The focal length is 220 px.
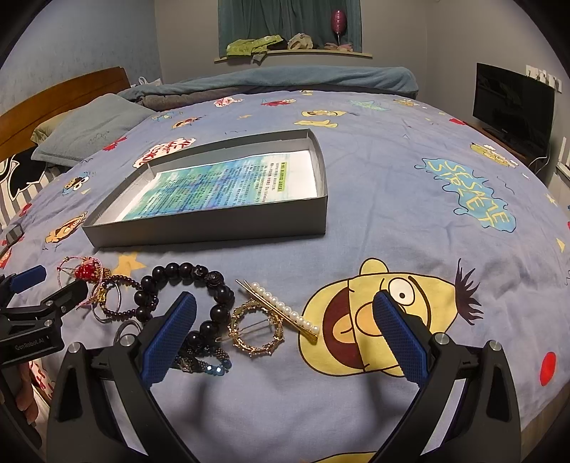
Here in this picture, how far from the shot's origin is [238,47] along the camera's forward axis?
5.098 ft

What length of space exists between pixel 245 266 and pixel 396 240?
0.405 feet

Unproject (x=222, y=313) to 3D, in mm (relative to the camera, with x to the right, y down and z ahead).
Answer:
(-42, 56, 143)

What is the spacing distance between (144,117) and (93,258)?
1.11 m

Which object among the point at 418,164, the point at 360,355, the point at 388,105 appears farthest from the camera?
the point at 388,105

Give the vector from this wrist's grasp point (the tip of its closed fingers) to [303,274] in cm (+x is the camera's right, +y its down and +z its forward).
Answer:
(1.4, -0.7, 2.8)

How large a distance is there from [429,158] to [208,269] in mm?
351

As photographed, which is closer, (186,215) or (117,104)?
(186,215)

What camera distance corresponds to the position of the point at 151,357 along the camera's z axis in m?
0.06

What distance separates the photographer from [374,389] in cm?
10.7

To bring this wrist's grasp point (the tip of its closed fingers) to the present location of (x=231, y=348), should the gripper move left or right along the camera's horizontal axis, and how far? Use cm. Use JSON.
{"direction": "left", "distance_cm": 3.8}

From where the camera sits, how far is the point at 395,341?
0.256ft

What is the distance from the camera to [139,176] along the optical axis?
31.3 centimetres

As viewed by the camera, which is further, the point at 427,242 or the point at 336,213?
the point at 336,213

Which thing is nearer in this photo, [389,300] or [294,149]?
[389,300]

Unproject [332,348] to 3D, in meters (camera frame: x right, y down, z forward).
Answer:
(0.034, 0.077, 0.130)

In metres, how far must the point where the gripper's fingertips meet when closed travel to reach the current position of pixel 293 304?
0.02

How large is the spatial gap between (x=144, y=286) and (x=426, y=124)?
69.7cm

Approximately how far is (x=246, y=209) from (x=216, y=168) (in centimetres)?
18.7

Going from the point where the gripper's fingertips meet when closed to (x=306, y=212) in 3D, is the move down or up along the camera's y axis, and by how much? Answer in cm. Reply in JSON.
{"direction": "up", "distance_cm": 5.3}

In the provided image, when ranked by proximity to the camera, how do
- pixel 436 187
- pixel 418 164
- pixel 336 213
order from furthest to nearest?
pixel 418 164
pixel 436 187
pixel 336 213

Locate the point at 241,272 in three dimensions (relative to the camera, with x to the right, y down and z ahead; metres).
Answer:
(-0.031, 0.029, 0.165)

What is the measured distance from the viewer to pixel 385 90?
35.53 inches

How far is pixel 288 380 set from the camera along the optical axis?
0.12 m

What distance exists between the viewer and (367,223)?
0.18 metres

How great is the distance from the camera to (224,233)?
180 mm

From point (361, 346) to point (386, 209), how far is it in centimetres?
13.2
